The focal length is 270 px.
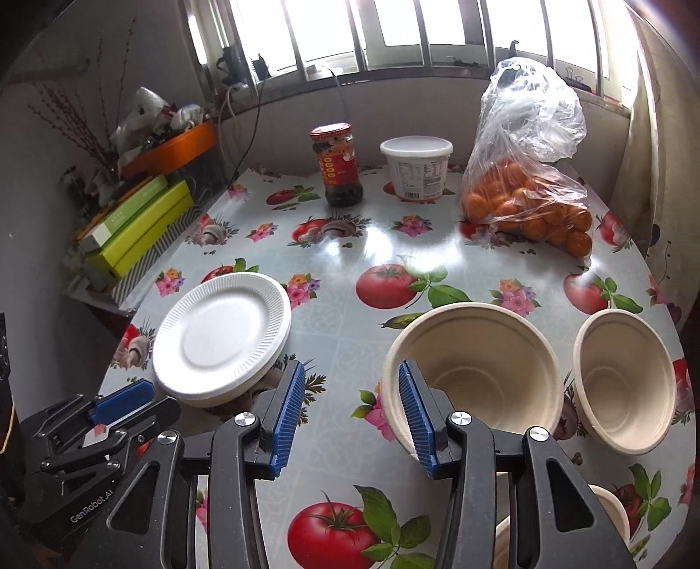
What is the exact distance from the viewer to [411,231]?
14.03 inches

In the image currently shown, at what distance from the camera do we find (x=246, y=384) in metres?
0.22

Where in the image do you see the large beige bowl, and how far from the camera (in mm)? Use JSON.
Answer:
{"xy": [474, 363], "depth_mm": 205}

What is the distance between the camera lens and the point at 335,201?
1.417ft

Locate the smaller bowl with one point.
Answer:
(625, 385)

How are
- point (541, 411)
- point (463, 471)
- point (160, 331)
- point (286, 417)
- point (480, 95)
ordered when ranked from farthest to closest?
point (480, 95)
point (160, 331)
point (541, 411)
point (286, 417)
point (463, 471)

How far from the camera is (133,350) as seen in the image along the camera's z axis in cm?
30.0

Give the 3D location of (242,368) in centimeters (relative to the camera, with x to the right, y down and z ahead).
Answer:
(-9.7, 6.5, 22.4)

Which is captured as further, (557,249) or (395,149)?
(395,149)

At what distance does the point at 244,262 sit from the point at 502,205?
379 mm

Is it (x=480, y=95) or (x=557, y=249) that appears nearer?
(x=557, y=249)

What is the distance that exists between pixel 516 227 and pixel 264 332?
1.109 feet

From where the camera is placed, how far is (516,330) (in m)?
0.18

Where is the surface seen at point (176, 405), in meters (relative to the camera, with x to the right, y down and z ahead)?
(-0.112, 0.070, 0.138)

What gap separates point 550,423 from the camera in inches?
4.81

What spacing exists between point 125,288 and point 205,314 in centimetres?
30.5

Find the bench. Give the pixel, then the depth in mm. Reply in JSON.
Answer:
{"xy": [341, 315], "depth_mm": 278}

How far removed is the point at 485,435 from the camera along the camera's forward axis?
66mm

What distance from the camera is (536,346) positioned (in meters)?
0.16

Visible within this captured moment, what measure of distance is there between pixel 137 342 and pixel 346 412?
334 millimetres
